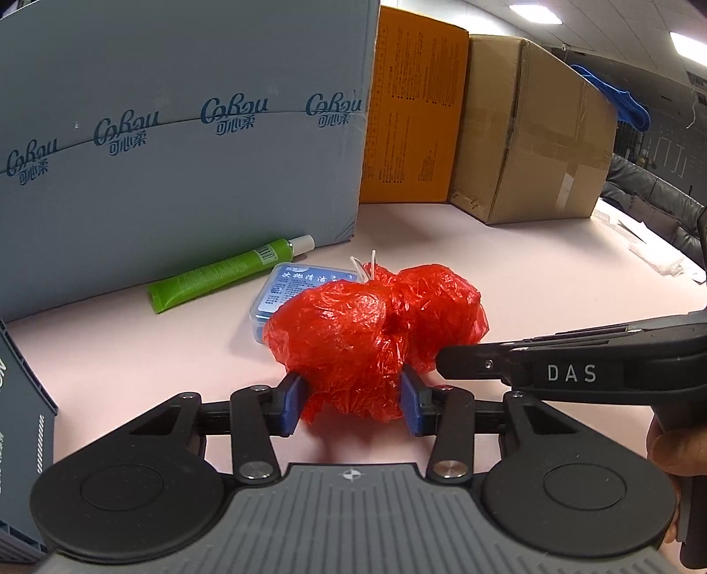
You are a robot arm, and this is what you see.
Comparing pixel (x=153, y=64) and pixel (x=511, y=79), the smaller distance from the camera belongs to pixel (x=153, y=64).
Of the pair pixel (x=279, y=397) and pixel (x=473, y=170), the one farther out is pixel (x=473, y=170).
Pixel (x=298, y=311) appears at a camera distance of 5.3 inches.
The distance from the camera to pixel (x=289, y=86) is 9.0 inches.
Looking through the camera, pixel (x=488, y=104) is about 14.9 inches away.
